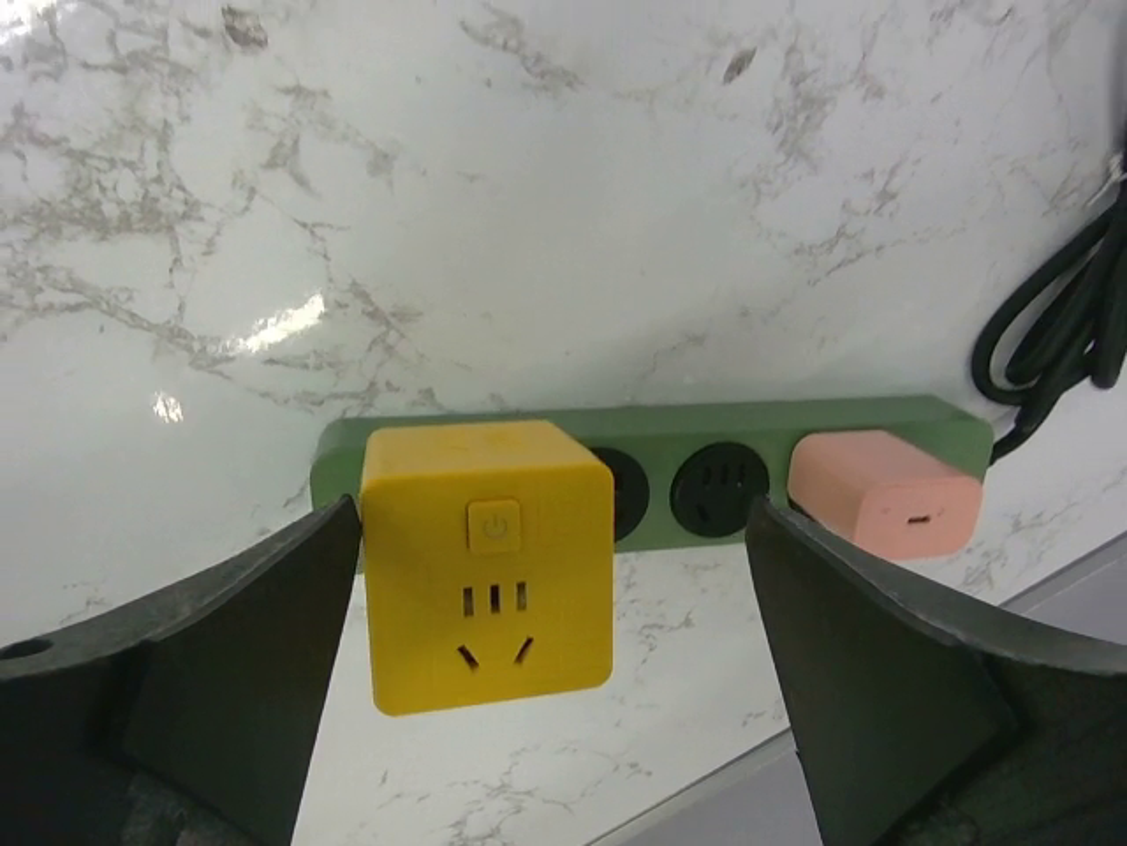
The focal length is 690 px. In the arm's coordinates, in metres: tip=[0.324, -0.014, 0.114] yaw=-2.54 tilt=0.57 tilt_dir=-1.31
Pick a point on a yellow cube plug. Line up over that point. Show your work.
Yellow cube plug: at (486, 519)
Where the gripper would land: (540, 495)
Gap right in the picture ≈ -0.012 m
Gap up in the picture ≈ -0.004 m
Picture right, in the arm's axes = (cos(yaw), sin(yaw)) = (cos(-2.54), sin(-2.54)) = (-0.824, -0.566)
Picture up, in the arm's axes = (-sin(yaw), cos(yaw)) = (0.566, -0.824)
Move = gap right * picture right + gap up * picture up = -0.012 * (-0.824, -0.566) + (-0.004) * (0.566, -0.824) = (0.008, 0.010) m
Goal = tip + move = (0.324, -0.014) + (0.008, 0.010) = (0.332, -0.004) m
Length of the move = sqrt(0.008^2 + 0.010^2) = 0.013 m
Lined up before moving (within 0.02 m)? 0.013 < 0.02, so yes
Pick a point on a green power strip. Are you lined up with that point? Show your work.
Green power strip: at (662, 436)
Where the gripper would land: (540, 495)
Gap right in the picture ≈ 0.054 m
Gap up in the picture ≈ -0.012 m (measured parallel to the ground, though from here the point appears above the landing spot)
Picture right, in the arm's axes = (cos(yaw), sin(yaw)) = (cos(-2.54), sin(-2.54)) = (-0.824, -0.566)
Picture up, in the arm's axes = (-sin(yaw), cos(yaw)) = (0.566, -0.824)
Move = gap right * picture right + gap up * picture up = 0.054 * (-0.824, -0.566) + (-0.012) * (0.566, -0.824) = (-0.051, -0.021) m
Goal = tip + move = (0.324, -0.014) + (-0.051, -0.021) = (0.273, -0.035) m
Length of the move = sqrt((-0.051)^2 + (-0.021)^2) = 0.055 m
Lined up (within 0.02 m)? 0.055 >= 0.02, so no
